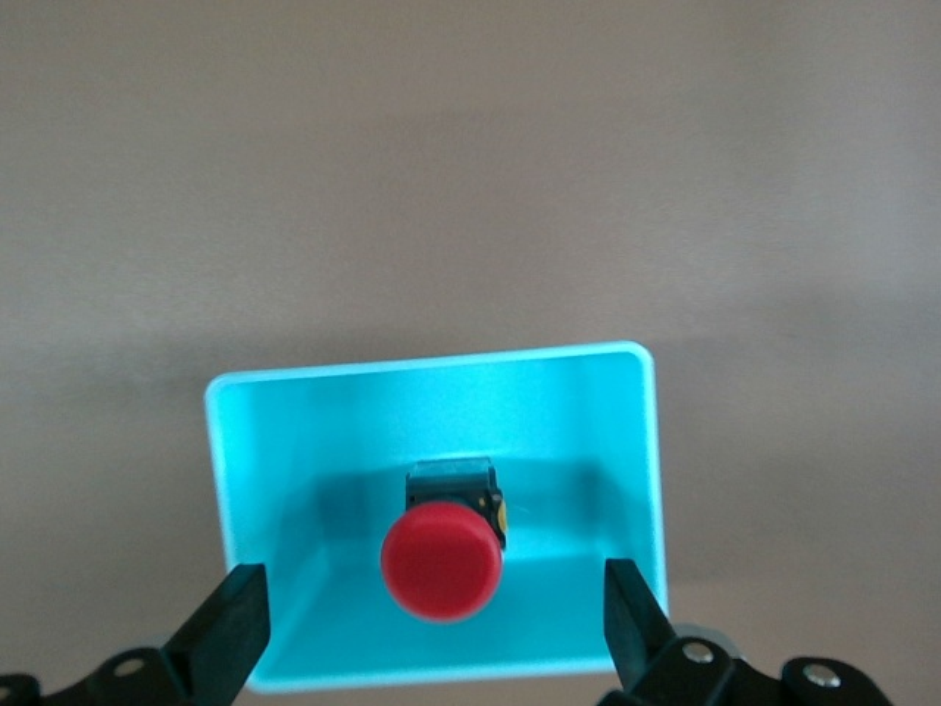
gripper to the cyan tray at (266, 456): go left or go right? left
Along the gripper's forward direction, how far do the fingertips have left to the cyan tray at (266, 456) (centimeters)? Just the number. 5.0
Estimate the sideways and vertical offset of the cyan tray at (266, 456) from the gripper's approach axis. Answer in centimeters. left: 6.8, up: 2.2
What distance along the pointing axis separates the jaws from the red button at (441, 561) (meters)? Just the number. 0.008
